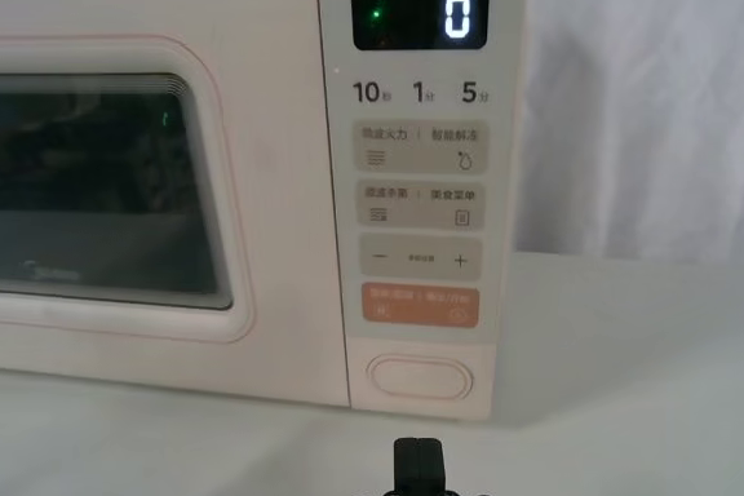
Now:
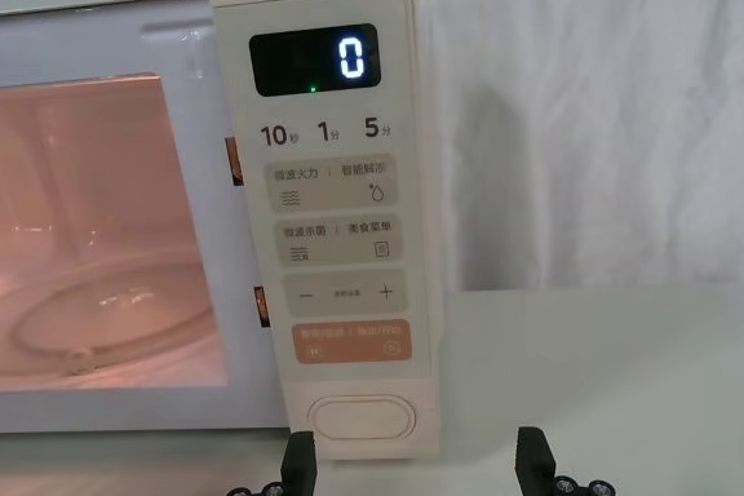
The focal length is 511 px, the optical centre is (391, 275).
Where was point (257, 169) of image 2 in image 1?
[345, 125]
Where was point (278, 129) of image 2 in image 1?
[371, 86]
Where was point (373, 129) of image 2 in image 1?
[471, 95]
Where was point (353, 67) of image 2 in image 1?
[458, 26]
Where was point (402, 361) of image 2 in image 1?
[466, 328]
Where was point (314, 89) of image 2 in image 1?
[414, 47]
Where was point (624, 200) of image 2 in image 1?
[699, 173]
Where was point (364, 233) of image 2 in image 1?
[447, 200]
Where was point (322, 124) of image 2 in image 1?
[417, 84]
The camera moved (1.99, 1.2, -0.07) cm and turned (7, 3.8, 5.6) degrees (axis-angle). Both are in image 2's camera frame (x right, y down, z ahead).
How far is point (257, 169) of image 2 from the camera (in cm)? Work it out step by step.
In image 1: (345, 125)
Lens distortion: small
Corrected for the turn = (345, 125) rotated by (-7, -3.8, -5.6) degrees = (301, 196)
Parallax in x = 301 − 257 = 44 px
Pixels from centre = 301 − 391 = -90 px
Depth = (focal length × move right − pixels from centre × move ahead) / parallax = (511 × 1.99 − (-90) × (-0.07)) / 44 = (1016.89 − 6.3) / 44 = 1010.59 / 44 = 23.0 cm
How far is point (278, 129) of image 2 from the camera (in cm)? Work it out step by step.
In image 1: (371, 86)
Lens distortion: small
Corrected for the turn = (371, 86) rotated by (-7, -3.8, -5.6) degrees = (323, 158)
Parallax in x = 323 − 278 = 45 px
Pixels from centre = 323 − 391 = -68 px
Depth = (focal length × move right − pixels from centre × move ahead) / parallax = (511 × 1.99 − (-68) × (-0.07)) / 45 = (1016.89 − 4.76) / 45 = 1012.13 / 45 = 22.5 cm
